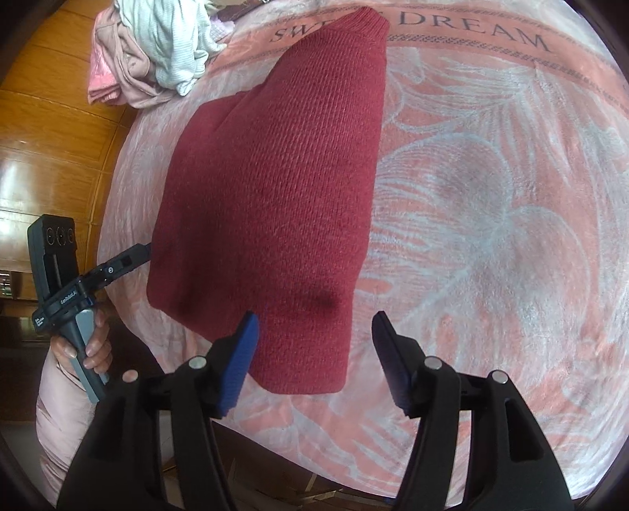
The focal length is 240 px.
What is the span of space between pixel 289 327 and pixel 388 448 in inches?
5.85

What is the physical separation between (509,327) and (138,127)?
921 millimetres

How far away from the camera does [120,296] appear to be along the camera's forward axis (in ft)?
1.367

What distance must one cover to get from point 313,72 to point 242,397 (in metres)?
0.314

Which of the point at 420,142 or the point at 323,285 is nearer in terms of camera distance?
the point at 323,285

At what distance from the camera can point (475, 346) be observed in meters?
0.138

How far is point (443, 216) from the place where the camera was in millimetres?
161

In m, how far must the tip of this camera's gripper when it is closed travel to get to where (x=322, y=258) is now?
0.038

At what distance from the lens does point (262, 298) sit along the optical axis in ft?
0.493

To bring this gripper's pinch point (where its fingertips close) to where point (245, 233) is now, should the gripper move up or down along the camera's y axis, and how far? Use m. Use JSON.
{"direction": "up", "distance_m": 0.051}

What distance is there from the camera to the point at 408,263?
17.0cm

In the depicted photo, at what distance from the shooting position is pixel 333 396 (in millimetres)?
187

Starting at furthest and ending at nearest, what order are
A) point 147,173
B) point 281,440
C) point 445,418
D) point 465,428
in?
point 147,173 > point 281,440 > point 465,428 > point 445,418

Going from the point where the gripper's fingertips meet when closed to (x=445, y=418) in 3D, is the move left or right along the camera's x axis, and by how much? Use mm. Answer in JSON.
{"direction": "right", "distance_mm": 35}

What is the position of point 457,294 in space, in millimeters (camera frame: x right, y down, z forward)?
(103, 27, 150)

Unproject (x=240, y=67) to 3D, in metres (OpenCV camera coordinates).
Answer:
(-0.125, -0.317, 0.296)

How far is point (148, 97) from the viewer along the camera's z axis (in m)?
0.404

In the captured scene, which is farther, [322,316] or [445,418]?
[322,316]

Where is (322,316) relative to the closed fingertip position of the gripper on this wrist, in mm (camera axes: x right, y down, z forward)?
(4, 1, 19)

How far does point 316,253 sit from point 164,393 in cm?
10.8

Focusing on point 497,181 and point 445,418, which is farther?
point 497,181

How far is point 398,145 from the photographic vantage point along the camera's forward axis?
0.180m

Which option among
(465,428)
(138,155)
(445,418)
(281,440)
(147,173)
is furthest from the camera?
(138,155)

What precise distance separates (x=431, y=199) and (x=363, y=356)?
13.5 cm

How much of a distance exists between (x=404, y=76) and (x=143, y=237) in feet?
1.577

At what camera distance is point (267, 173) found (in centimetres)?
13.9

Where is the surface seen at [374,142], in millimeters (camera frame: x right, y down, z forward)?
(41, -80, 149)
